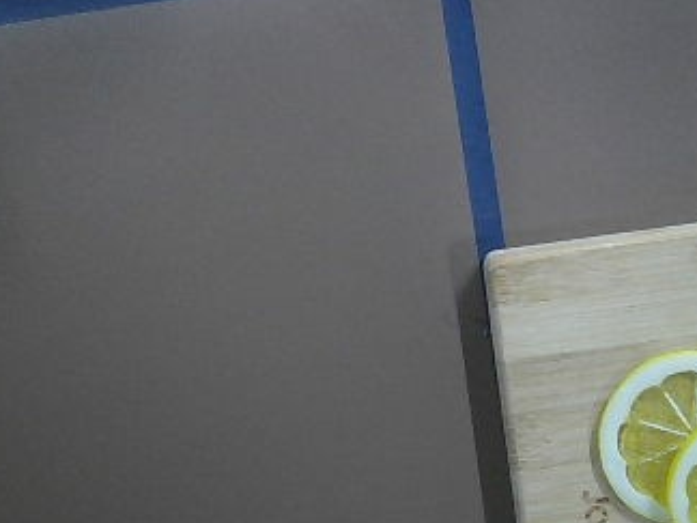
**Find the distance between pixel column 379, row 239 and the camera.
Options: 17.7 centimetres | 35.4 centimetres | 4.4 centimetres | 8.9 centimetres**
35.4 centimetres

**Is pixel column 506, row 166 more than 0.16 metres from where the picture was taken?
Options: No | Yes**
Yes

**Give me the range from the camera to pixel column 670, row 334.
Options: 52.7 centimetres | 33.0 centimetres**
33.0 centimetres

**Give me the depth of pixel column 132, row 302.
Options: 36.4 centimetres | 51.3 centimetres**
36.4 centimetres

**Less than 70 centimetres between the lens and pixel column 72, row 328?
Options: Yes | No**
Yes

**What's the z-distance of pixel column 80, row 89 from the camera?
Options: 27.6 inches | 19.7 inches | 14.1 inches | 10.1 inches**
14.1 inches

